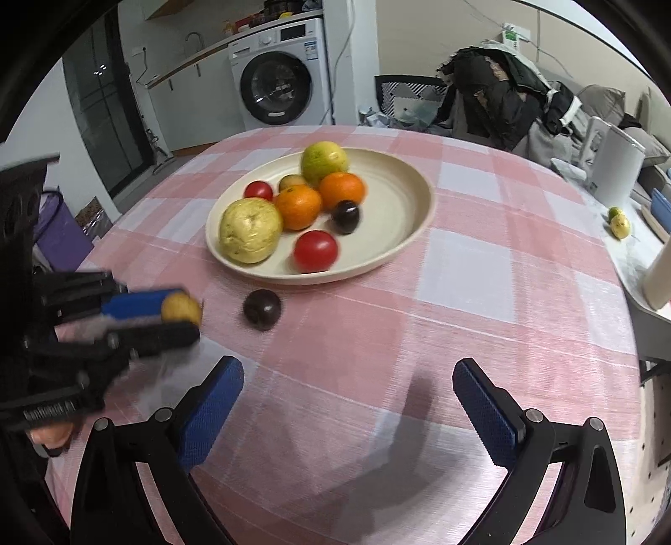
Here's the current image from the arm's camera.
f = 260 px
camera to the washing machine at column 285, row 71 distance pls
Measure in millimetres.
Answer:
1033 mm
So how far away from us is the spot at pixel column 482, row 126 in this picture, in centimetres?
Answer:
76.6 cm
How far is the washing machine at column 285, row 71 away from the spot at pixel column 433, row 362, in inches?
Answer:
63.0 in
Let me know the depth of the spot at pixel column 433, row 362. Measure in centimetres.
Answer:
14.1 cm
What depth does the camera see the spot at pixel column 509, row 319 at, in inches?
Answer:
6.1 in
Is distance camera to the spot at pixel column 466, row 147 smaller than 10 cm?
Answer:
no
